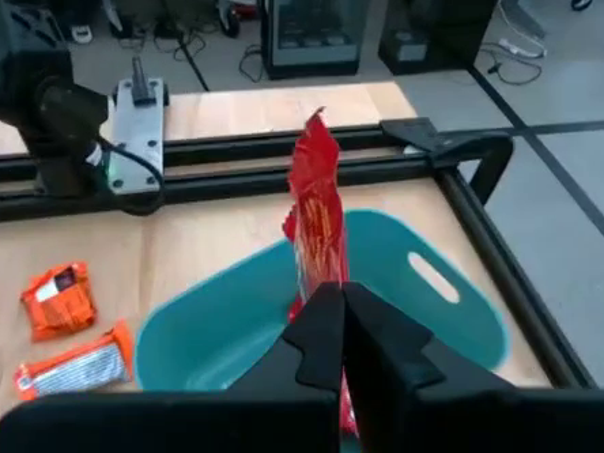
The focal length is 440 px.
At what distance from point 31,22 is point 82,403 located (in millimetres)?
357

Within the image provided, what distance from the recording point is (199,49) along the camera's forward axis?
7.584 feet

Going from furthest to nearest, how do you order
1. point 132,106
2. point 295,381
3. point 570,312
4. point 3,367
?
1. point 570,312
2. point 132,106
3. point 3,367
4. point 295,381

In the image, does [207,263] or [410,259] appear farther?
[207,263]

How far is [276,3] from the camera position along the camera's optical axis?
1.915 m

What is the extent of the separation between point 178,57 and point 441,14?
1.325m

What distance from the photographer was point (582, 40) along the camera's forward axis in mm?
2752

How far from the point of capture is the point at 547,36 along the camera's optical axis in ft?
9.020

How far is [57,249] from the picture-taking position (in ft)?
1.259

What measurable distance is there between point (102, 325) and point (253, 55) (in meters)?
2.193

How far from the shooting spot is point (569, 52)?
2.627 m

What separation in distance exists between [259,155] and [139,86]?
16.6 cm

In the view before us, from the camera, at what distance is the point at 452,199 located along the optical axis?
1.461ft

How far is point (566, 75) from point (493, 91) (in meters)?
0.531

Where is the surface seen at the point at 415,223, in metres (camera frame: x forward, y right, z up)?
(0.432, 0.110, 0.003)

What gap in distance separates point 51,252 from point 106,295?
0.073 m

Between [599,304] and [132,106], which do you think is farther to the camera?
[599,304]

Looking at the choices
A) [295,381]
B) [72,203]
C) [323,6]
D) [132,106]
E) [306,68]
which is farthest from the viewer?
[306,68]

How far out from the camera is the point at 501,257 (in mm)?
389

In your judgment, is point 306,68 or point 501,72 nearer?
point 306,68

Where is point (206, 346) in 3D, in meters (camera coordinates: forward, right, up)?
(0.312, -0.068, -0.085)

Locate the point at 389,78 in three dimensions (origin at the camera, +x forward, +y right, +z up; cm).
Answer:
(226.6, 44.9, 76.0)

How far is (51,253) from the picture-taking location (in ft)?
1.247
